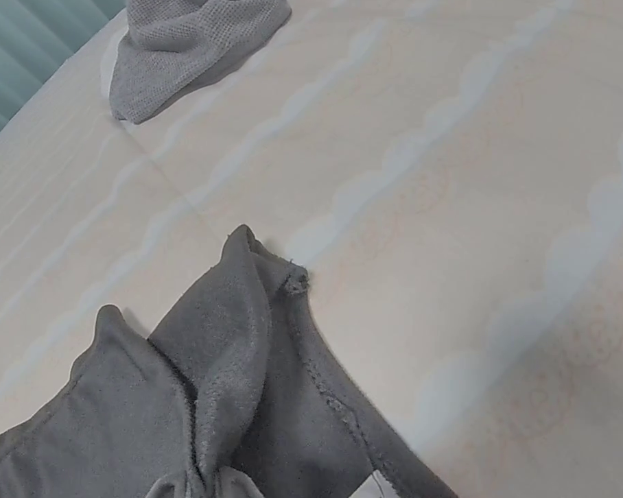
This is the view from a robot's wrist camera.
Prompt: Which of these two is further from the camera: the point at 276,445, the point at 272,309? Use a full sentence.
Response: Between the point at 276,445 and the point at 272,309, the more distant from the lens is the point at 272,309.

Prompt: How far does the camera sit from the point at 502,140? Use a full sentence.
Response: The camera is separated from the point at 502,140 by 143 mm.

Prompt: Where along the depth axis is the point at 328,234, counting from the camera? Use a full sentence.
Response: The photo places the point at 328,234 at a depth of 146 mm.

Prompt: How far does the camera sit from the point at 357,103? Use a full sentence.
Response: The point at 357,103 has a depth from the camera of 184 mm.

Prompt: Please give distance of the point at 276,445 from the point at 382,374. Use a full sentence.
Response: The distance from the point at 276,445 to the point at 382,374 is 39 mm.

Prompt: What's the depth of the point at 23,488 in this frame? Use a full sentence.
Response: The point at 23,488 has a depth from the camera of 99 mm.

